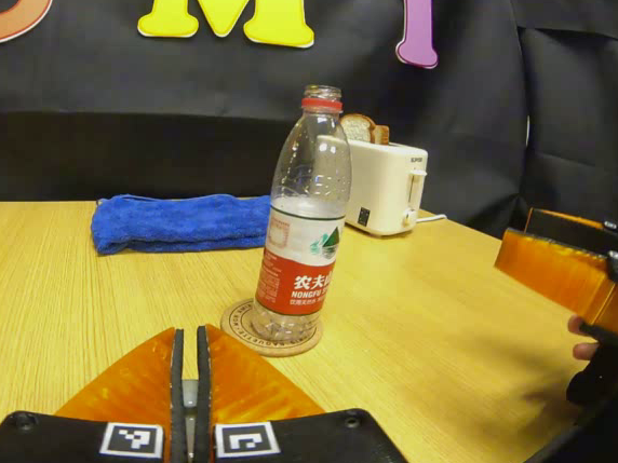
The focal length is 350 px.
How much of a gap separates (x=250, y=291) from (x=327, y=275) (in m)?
0.124

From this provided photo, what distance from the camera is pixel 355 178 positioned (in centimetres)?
53.5

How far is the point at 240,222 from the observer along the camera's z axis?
0.460m

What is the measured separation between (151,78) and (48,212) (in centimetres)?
30.7

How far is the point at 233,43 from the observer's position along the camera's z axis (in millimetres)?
512

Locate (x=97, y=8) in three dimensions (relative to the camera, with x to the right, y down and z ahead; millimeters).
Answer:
(-323, -431, 382)

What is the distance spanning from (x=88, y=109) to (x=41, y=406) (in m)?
0.502

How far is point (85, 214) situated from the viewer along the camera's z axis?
45.0 cm

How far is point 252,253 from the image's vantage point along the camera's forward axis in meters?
0.437

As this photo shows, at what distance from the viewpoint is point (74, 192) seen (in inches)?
19.02

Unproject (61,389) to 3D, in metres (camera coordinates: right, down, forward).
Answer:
(-0.142, 0.123, 0.157)

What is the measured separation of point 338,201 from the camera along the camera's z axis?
0.230 metres

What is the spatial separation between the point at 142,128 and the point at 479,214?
80.4 cm

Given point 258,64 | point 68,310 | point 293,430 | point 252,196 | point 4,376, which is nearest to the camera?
point 293,430

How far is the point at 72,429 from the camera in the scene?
0.058 m

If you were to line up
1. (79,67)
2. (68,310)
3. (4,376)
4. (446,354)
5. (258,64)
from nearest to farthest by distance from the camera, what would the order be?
(4,376) → (68,310) → (446,354) → (79,67) → (258,64)

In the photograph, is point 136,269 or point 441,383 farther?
point 136,269

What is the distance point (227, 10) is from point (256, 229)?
1.446ft

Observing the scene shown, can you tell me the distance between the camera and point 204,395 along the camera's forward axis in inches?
3.73

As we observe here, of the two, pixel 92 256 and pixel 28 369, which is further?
pixel 92 256

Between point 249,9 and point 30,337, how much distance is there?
2.122ft

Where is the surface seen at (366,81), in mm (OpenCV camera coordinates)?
(139, -336, 648)

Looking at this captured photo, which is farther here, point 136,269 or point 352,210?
point 352,210
